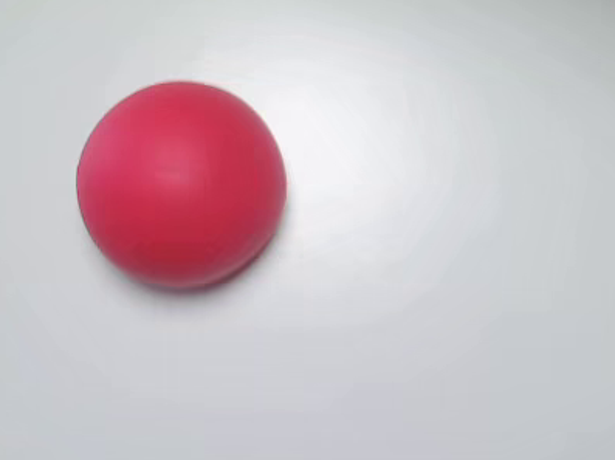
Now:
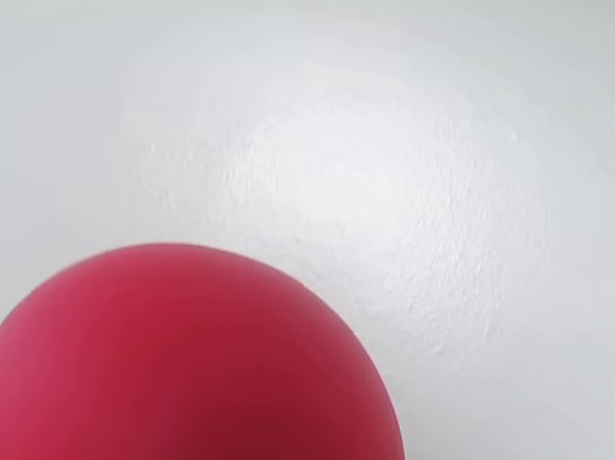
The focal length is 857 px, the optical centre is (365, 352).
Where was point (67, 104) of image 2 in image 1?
[112, 65]
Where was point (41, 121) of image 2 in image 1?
[99, 75]
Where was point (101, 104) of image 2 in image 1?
[131, 63]
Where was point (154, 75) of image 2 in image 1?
[157, 47]
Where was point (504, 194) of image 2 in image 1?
[337, 85]
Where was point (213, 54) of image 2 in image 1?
[186, 34]
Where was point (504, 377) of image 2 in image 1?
[343, 173]
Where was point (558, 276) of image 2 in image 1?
[368, 122]
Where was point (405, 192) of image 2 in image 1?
[286, 90]
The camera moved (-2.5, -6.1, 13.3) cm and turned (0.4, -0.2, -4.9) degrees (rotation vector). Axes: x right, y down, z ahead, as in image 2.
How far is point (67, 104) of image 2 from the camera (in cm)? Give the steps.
Same point in image 1: (112, 65)
Lens distortion: too large to triangulate
Depth ≈ 14.1 cm
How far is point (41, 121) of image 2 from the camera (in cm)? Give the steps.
Same point in image 1: (99, 75)
Lens distortion: too large to triangulate
Depth ≈ 14.1 cm
